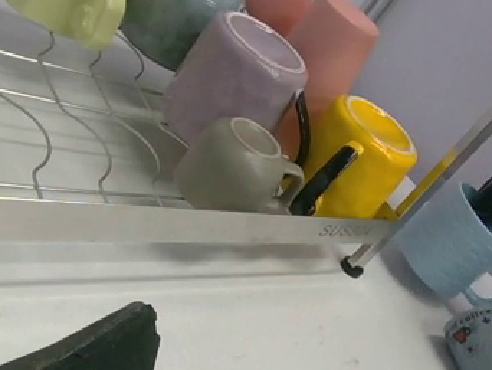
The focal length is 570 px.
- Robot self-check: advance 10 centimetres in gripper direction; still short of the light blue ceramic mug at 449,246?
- yes
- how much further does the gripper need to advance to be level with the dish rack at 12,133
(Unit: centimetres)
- The dish rack at 12,133 is 21.7 centimetres ahead.
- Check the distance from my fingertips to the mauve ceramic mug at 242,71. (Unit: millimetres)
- I estimate 286 millimetres.
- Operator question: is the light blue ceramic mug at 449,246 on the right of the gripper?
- yes
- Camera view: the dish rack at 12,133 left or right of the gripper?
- Confirmed: left.
